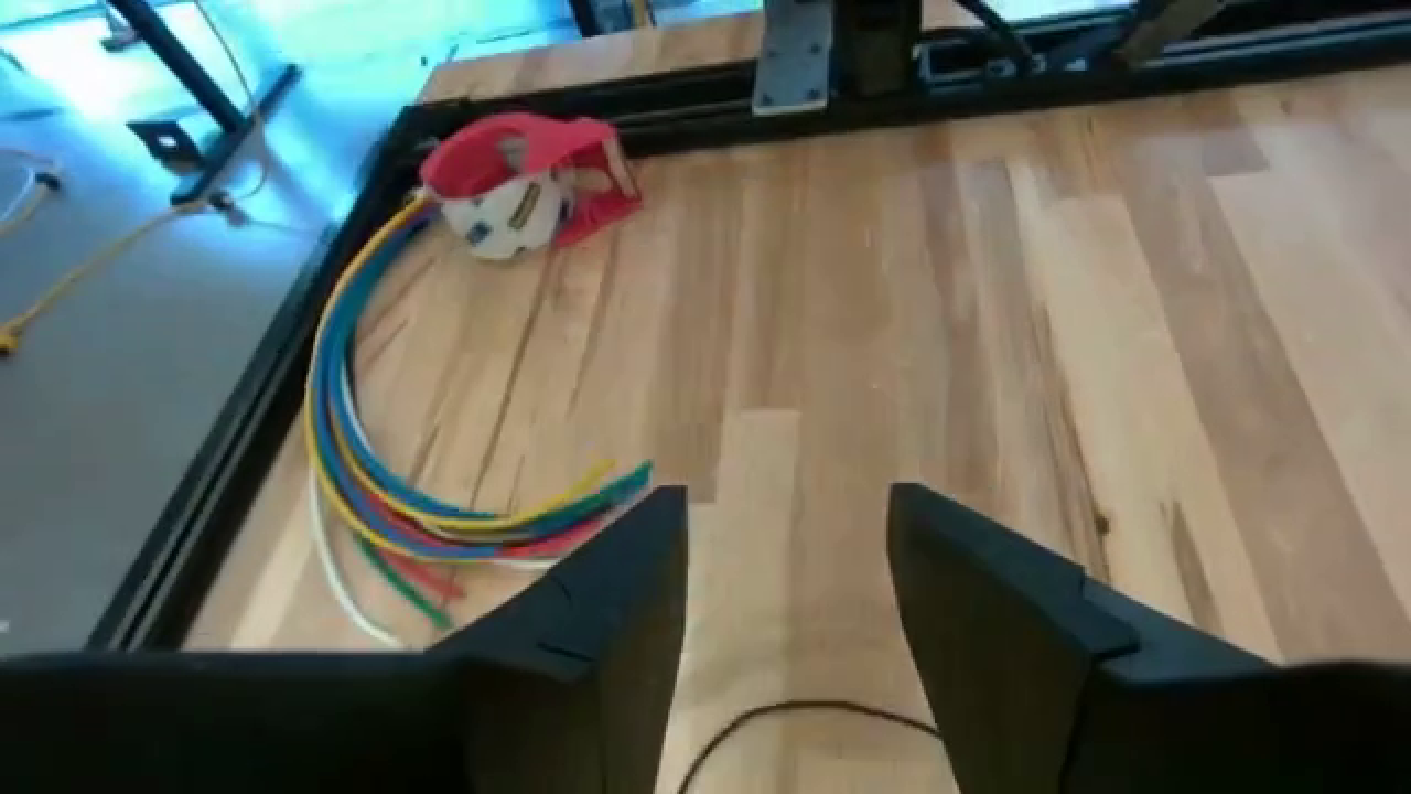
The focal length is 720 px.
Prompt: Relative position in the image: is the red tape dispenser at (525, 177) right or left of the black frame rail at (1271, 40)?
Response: left

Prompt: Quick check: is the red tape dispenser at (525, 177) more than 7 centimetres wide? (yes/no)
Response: yes

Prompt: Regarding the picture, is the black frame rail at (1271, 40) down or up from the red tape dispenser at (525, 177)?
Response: up

